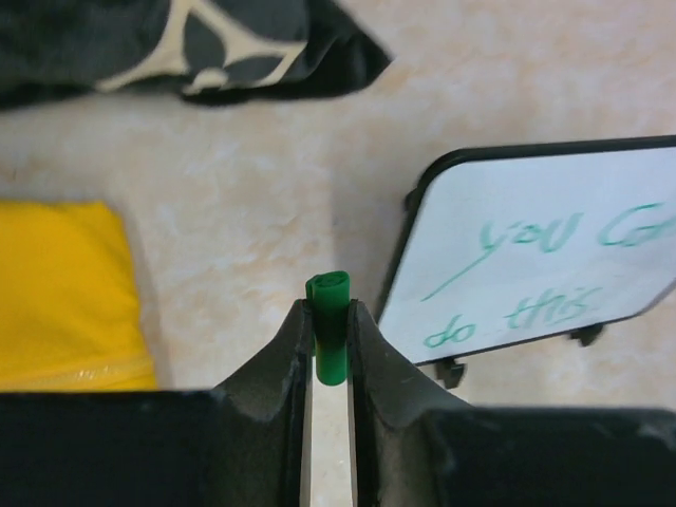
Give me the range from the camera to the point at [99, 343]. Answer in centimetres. about 28.7 centimetres
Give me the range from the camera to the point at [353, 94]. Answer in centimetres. about 41.2 centimetres
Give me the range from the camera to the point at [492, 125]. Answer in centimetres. about 45.7 centimetres
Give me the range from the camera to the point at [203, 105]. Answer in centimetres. about 36.7 centimetres
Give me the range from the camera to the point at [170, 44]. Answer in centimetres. about 27.5 centimetres
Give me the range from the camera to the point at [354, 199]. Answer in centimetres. about 39.7 centimetres
